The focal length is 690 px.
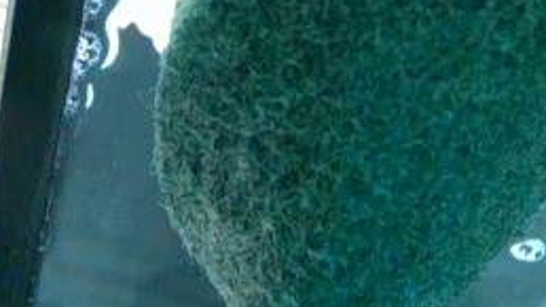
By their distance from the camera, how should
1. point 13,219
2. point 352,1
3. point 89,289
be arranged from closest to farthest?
point 352,1 < point 13,219 < point 89,289

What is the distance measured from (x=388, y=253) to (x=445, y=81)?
19 mm

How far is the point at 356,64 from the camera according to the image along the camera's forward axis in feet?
0.225

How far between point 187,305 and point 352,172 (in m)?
0.174

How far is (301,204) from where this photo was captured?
72 mm

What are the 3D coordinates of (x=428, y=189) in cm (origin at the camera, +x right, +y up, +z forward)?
(1.6, -0.4, 7.1)

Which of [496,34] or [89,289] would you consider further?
[89,289]

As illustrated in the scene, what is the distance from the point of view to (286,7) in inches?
2.70

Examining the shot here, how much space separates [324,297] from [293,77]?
23mm

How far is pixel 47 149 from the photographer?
195 millimetres

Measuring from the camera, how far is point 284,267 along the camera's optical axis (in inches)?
2.91

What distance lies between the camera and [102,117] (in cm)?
19.7

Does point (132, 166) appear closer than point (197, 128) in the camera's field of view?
No

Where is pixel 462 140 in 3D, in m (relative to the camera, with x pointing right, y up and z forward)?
(0.020, 0.001, 0.070)

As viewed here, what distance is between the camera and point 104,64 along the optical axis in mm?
188

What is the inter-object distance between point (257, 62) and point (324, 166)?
1.3cm

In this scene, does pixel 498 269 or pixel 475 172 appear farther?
pixel 498 269

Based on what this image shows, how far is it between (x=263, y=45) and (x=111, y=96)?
13.0 cm

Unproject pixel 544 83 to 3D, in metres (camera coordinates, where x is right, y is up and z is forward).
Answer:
(0.028, 0.007, 0.069)

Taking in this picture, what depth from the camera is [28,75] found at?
16.2cm

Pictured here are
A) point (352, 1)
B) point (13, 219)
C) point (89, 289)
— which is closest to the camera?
point (352, 1)

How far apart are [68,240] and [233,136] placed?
0.536 ft

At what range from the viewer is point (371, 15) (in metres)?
0.068
